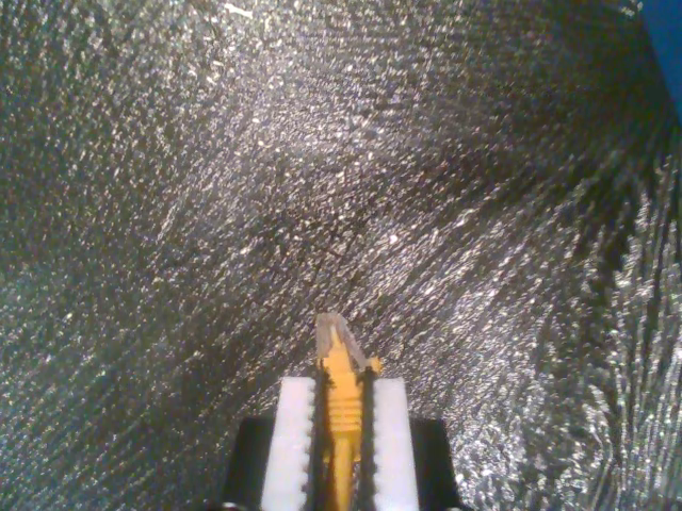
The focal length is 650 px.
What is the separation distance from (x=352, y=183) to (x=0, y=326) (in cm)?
18.2

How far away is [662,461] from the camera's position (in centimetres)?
30.8

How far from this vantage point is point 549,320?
0.310 metres

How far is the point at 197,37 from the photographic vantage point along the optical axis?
0.315 meters

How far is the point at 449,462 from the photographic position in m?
0.200

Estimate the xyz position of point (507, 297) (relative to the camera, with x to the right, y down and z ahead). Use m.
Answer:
(0.076, 0.021, 0.311)

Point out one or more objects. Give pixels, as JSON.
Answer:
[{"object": "clear plug", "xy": [326, 331]}]

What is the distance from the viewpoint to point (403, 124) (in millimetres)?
316

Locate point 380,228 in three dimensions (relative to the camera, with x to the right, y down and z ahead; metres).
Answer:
(0.016, -0.012, 0.314)

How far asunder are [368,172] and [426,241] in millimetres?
44

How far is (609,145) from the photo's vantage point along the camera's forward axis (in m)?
0.316

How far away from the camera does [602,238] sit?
0.312m

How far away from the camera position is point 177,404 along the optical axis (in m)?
0.312

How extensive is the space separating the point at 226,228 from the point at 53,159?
0.089 meters

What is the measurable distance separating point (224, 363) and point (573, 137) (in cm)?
20.1
